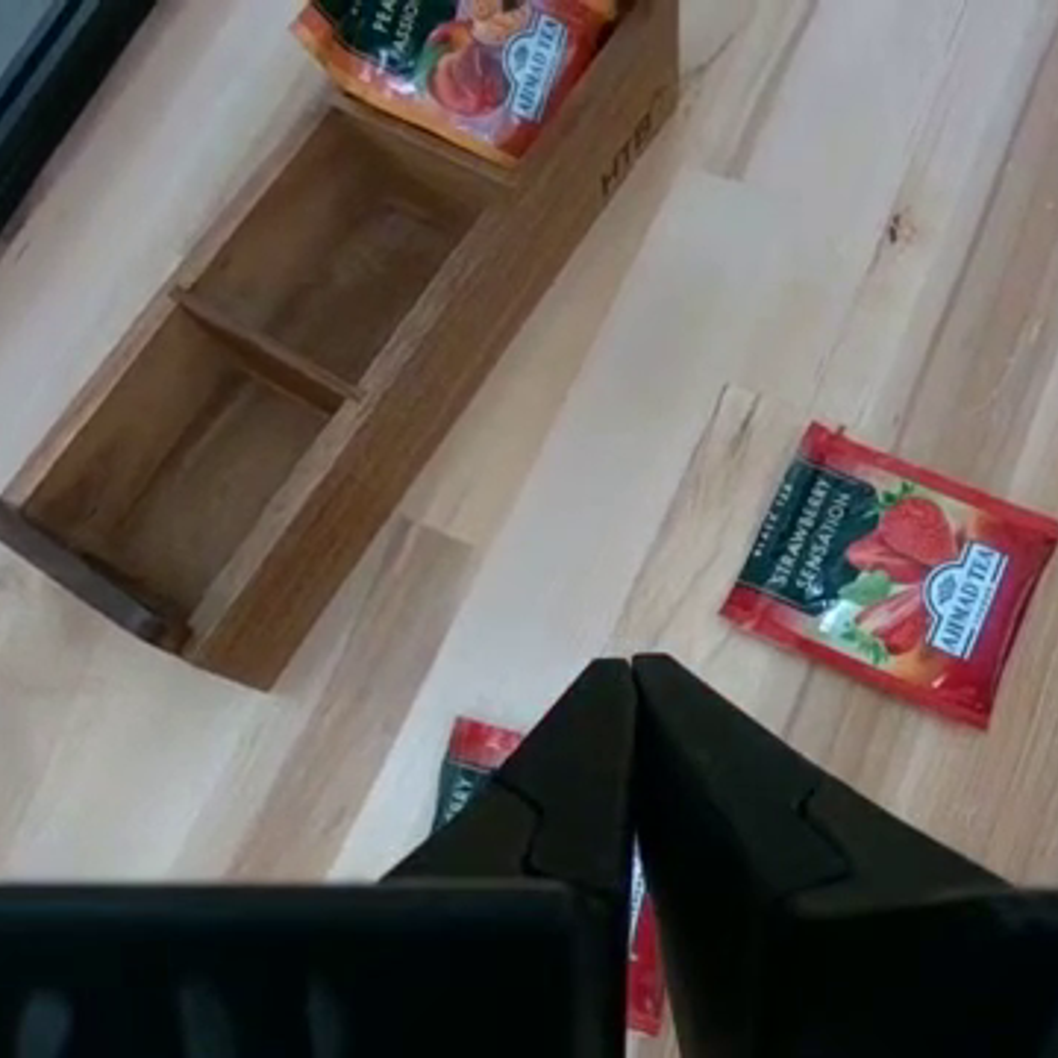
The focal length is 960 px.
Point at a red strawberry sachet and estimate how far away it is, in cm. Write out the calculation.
Location: (891, 562)
Edge pixels: (765, 522), (1018, 625)
Apparent size = √((1018 − 765)² + (625 − 522)²) = 273 px
Actual size ≈ 7.3 cm
Depth = focal length × actual size / apparent size = 960 × 7.3 / 273 = 25.7 cm
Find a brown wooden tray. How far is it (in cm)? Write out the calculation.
Location: (207, 489)
Edge pixels: (248, 208), (487, 375)
Apparent size = √((487 − 248)² + (375 − 208)²) = 292 px
Actual size ≈ 8.6 cm
Depth = focal length × actual size / apparent size = 960 × 8.6 / 292 = 28.3 cm
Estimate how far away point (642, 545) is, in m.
0.283
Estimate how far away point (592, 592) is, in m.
0.280
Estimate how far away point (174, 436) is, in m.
0.302
